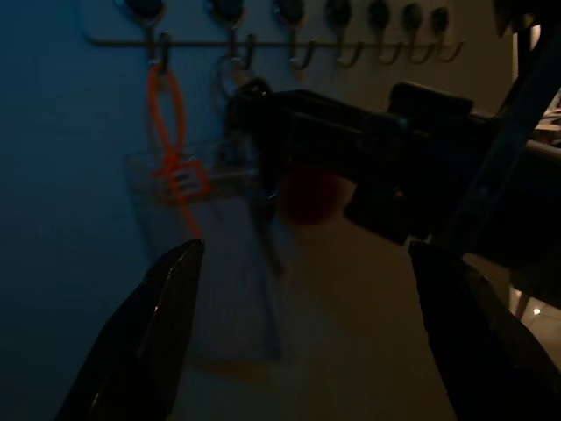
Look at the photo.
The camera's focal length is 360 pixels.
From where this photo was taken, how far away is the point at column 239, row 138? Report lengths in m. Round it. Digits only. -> 0.17
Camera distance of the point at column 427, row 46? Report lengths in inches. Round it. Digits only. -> 11
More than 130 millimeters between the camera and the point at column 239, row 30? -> yep
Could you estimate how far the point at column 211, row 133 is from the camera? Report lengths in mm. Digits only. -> 168
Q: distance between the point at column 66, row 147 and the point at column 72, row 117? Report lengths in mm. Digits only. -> 12
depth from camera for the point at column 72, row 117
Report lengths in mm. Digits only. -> 135
